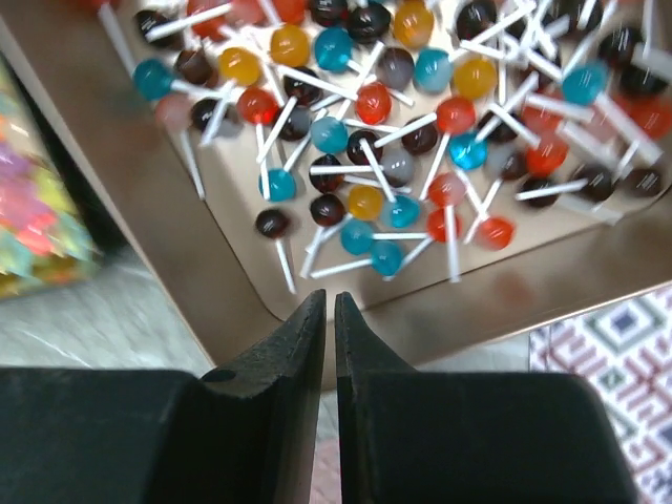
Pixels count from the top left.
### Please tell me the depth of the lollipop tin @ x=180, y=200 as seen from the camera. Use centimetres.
15.8 centimetres.

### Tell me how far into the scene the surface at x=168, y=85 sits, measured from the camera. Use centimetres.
15.4 centimetres.

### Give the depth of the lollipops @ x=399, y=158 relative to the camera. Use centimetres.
15.4 centimetres.

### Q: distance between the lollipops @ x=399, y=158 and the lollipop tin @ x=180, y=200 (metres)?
0.085 metres.

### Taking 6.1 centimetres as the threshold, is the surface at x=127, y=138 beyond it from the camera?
Yes.

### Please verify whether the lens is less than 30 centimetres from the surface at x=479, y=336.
Yes.

